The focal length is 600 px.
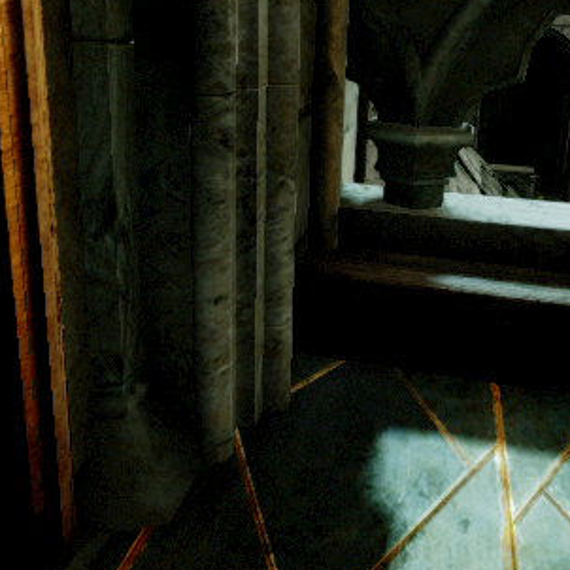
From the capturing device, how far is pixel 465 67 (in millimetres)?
1486

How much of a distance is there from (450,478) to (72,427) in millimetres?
697

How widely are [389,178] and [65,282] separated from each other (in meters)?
0.96

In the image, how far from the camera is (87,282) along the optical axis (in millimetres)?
1037

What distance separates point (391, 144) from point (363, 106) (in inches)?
17.8

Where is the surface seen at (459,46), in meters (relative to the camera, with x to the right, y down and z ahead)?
(0.46, -0.62, 1.46)

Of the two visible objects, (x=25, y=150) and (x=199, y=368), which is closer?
(x=25, y=150)

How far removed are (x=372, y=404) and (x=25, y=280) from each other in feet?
2.75

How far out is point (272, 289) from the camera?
4.25 ft

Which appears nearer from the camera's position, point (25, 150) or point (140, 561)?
point (25, 150)

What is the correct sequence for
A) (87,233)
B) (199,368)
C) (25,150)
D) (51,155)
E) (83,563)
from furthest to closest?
(199,368)
(83,563)
(87,233)
(51,155)
(25,150)

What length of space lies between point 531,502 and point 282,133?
0.82 m

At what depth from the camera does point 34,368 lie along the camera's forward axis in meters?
0.95

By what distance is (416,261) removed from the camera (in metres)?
1.61

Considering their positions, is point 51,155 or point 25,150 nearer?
point 25,150

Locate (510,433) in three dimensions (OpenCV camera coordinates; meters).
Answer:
(0.48, 0.30, 1.36)

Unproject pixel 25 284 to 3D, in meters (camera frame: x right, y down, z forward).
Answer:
(-0.36, -0.01, 0.89)

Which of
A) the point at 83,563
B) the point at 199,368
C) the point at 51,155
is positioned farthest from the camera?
the point at 199,368

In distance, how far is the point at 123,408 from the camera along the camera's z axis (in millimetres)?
1138

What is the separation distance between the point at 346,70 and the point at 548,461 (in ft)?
3.41

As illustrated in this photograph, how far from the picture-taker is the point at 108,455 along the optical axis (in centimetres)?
115

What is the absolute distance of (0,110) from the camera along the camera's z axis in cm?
77

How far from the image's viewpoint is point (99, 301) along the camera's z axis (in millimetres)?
1055
